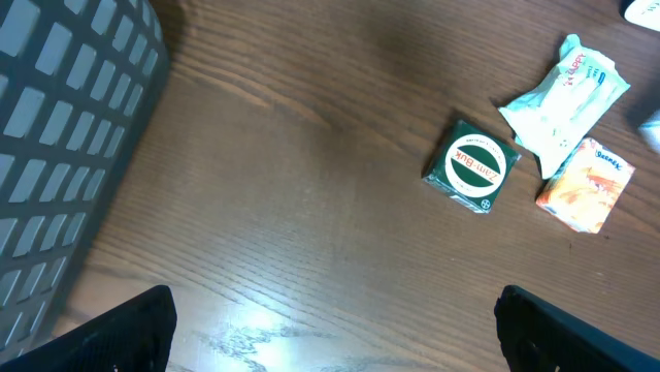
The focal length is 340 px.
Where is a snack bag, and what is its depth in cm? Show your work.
Location: (551, 117)
Endpoints: (522, 145), (607, 57)
Size in the image = √((607 - 522)² + (145 - 57)²) = 122 px
Physical size ≈ 11.0 cm
Distance from the camera = focal length · physical size / size in the image = 340 · 11.0 / 122 = 30.7 cm
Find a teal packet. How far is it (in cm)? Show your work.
Location: (468, 171)
Endpoints: (453, 198), (490, 136)
Size in the image = √((490 - 453)² + (198 - 136)²) = 72 px
Physical size ≈ 6.4 cm
Distance from the camera = focal length · physical size / size in the image = 340 · 6.4 / 72 = 30.2 cm
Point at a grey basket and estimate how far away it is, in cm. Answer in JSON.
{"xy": [86, 61], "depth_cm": 19.5}
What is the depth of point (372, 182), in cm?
31.7
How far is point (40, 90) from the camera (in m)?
0.171
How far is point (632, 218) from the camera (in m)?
0.327
